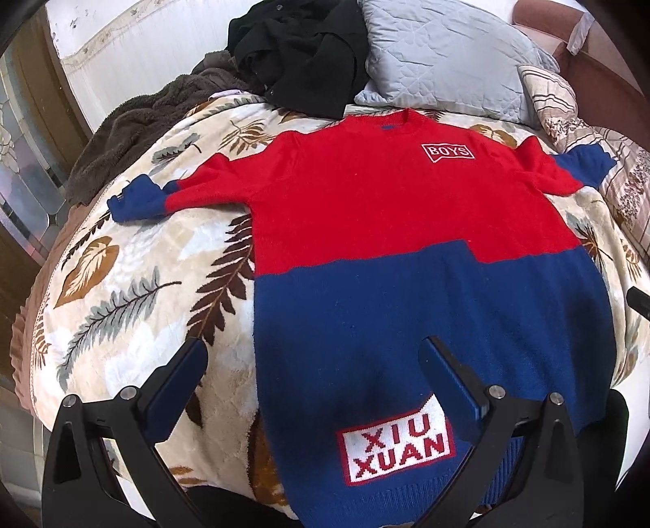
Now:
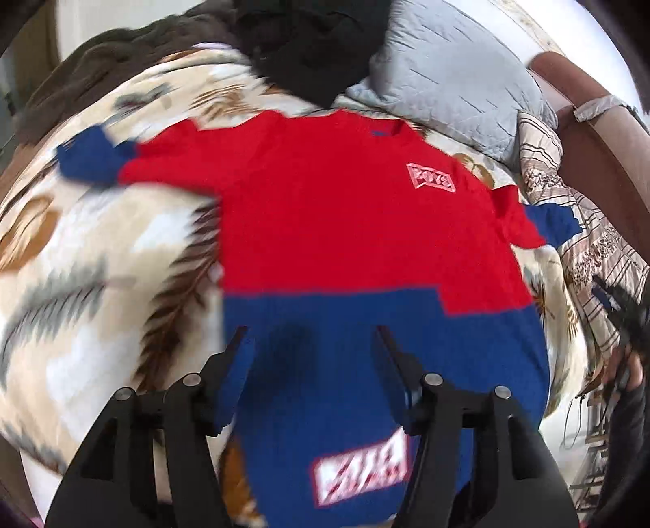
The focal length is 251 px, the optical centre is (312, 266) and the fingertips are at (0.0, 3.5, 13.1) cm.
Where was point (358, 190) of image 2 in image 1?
[376, 177]
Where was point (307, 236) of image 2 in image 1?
[331, 221]
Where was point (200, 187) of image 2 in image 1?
[233, 203]
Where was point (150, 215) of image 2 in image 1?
[191, 230]
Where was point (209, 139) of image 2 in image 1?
[236, 166]
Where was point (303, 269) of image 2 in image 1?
[329, 248]
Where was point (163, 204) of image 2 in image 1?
[201, 221]
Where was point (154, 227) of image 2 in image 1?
[195, 240]
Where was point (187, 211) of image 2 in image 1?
[223, 223]
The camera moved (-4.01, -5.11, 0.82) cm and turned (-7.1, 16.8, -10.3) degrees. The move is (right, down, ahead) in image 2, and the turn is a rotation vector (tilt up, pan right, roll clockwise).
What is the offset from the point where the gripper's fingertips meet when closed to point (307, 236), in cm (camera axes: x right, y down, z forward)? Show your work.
Same point in image 1: (331, 221)
Lens distortion: small
With the camera's turn undone = (331, 221) rotated by (7.1, -16.8, 10.3) degrees = (267, 184)
Shift in y = 184 - 236 = -52 px
Pixels from centre = 184 - 266 = -82 px
Depth = (focal length · move down - pixels from centre · move ahead) / shift = (251 · (-5.11) - (-82) · 0.82) / (-52) = (-1282.61 - (-67.24)) / (-52) = -1215.37 / (-52) = 23.4 cm
Right of the camera = (x - centre x) · depth / focal length = (307 - 312) · 23.4 / 251 = -0.5 cm
Down from the camera = (y - centre y) · depth / focal length = (236 - 266) · 23.4 / 251 = -2.8 cm
Offset = (right, down, depth) - fingertips = (-0.5, -2.8, 23.4) - (0.0, 3.5, 13.1) = (-0.5, -6.3, 10.3) cm
Would closing now pinch that exact spot? no
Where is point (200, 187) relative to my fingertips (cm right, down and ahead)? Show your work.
Same point in image 1: (233, 203)
Lens distortion: significant, but it mostly cancels in the depth
With the camera's turn undone = (233, 203) rotated by (7.1, -16.8, 10.3) degrees = (154, 133)
Shift in y = 133 - 187 = -54 px
Pixels from centre = 133 - 266 = -133 px
Depth = (focal length · move down - pixels from centre · move ahead) / shift = (251 · (-5.11) - (-133) · 0.82) / (-54) = (-1282.61 - (-109.06)) / (-54) = -1173.55 / (-54) = 21.7 cm
Right of the camera ≈ -10.9 cm
Down from the camera ≈ -7.6 cm
Offset = (right, down, depth) - fingertips = (-10.9, -7.6, 21.7) - (0.0, 3.5, 13.1) = (-10.9, -11.1, 8.6) cm
Would closing now pinch that exact spot? no
